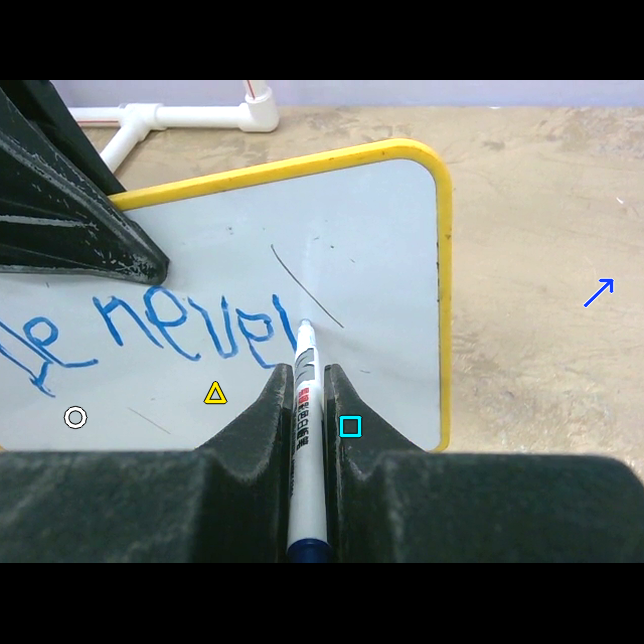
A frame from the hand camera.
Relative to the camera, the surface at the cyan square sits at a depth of 9cm.
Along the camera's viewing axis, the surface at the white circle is 26cm out.
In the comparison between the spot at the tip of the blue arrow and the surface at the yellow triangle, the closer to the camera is the surface at the yellow triangle.
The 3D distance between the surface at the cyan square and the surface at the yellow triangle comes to 17cm.
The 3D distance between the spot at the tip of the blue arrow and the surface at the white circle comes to 41cm.
